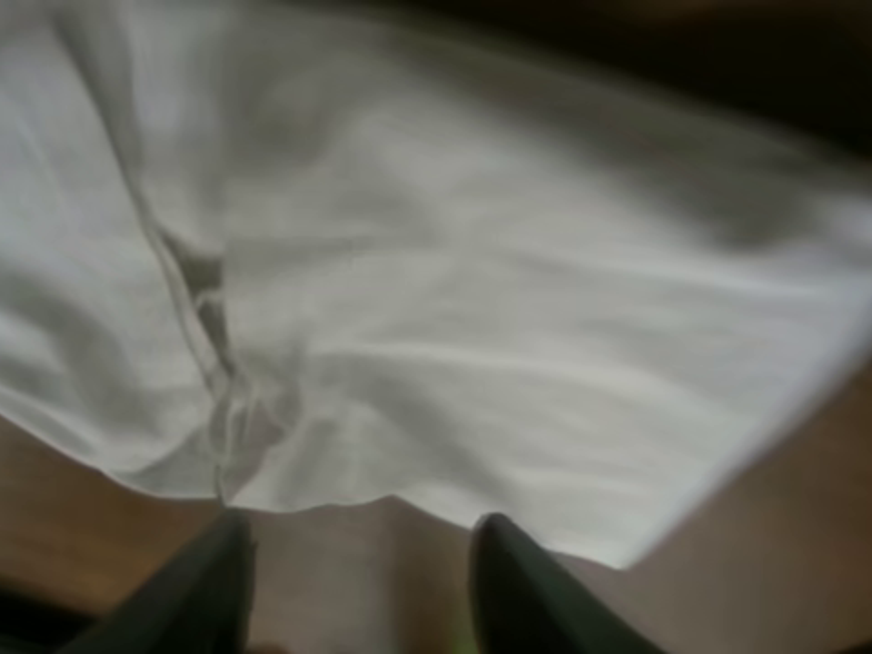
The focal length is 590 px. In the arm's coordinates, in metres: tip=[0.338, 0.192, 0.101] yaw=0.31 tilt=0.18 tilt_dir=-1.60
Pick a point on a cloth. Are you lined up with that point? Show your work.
Cloth: pixel (331, 257)
Spot straight below the gripper: (379, 293)
Gap right in the image ≈ -0.012 m
Gap up in the image ≈ 0.011 m
Image right, in the arm's axes = (cos(yaw), sin(yaw)) = (cos(0.31), sin(0.31)) = (0.952, 0.305)
Image up, in the arm's axes = (-sin(yaw), cos(yaw)) = (-0.305, 0.952)
Move = gap right · image right + gap up · image up = -0.012 · (0.952, 0.305) + 0.011 · (-0.305, 0.952) = (-0.015, 0.007) m
New position = tip + move = (0.338, 0.192) + (-0.015, 0.007) = (0.323, 0.199) m
Distance to move = √((-0.015)² + 0.007²) = 0.017 m
Lined up (within 0.02 m)? 0.017 < 0.02, so yes
